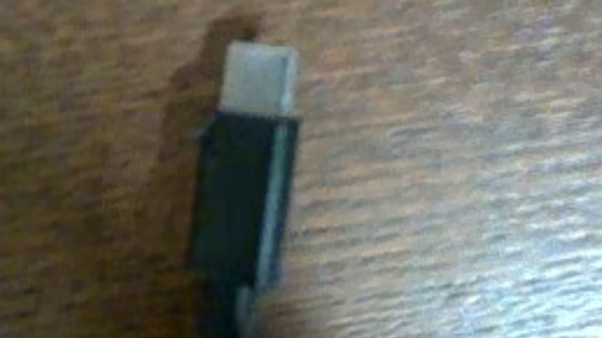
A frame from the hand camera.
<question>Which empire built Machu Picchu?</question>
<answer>The Inca Empire</answer>
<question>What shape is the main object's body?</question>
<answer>Roughly rectangular</answer>
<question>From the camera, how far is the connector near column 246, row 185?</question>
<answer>8.3 centimeters.</answer>
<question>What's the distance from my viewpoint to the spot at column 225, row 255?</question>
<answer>8.4 centimeters.</answer>
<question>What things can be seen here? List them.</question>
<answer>A cable connector, a wood-grain surface</answer>
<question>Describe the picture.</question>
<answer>A blurry close-up shows a black cable connector with a silvery tip lying on a brown wood-grain surface, with light shining on the right side.</answer>
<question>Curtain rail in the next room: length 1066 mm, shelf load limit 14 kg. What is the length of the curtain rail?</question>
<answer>The curtain rail is 1066 mm long.</answer>
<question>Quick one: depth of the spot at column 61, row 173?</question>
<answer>8.5 centimeters.</answer>
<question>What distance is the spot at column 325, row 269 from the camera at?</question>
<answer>9.3 centimeters.</answer>
